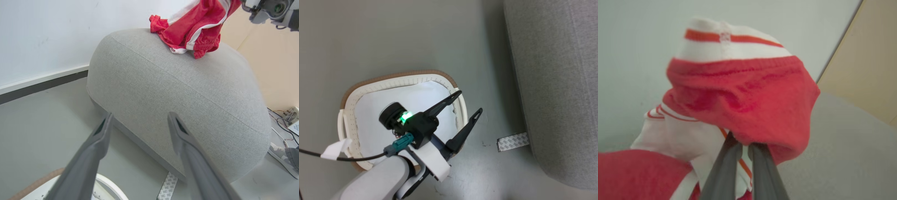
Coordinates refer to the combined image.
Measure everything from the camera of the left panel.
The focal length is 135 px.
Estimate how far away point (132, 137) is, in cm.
46.0
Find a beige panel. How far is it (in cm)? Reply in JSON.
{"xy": [277, 69], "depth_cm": 115.0}
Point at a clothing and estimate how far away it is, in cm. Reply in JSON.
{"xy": [195, 25], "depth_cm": 33.6}
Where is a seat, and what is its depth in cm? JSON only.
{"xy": [176, 97], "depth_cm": 32.4}
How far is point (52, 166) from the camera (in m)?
0.38
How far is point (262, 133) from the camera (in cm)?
29.4
